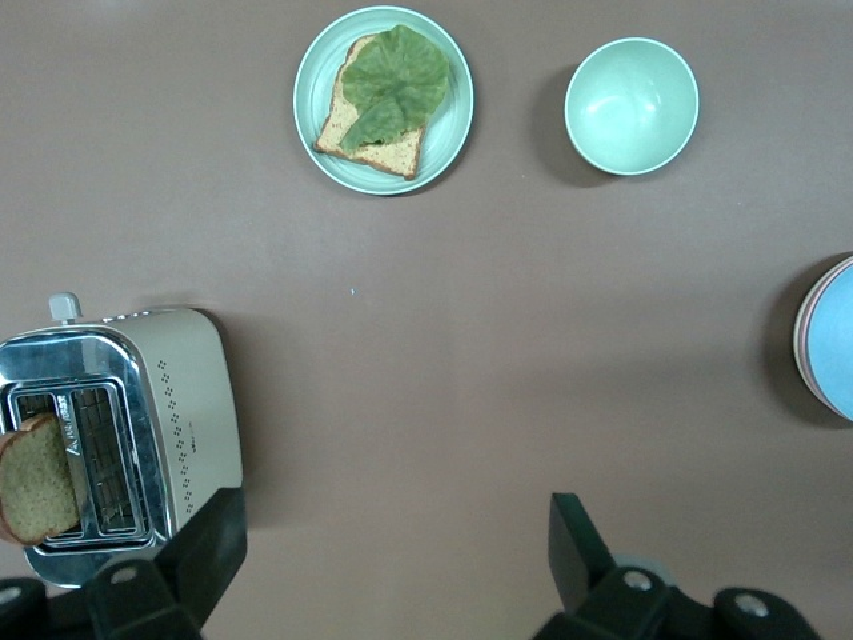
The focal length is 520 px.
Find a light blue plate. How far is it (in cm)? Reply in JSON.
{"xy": [448, 127], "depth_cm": 57.8}
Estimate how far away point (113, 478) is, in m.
0.49
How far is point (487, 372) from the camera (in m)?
0.62
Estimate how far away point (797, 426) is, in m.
0.61
